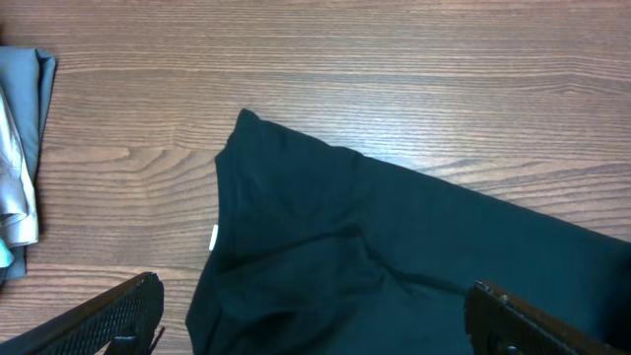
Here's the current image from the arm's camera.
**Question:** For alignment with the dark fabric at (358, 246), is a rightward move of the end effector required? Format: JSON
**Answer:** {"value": true}

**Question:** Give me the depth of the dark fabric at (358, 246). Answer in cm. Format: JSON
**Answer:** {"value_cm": 32.1}

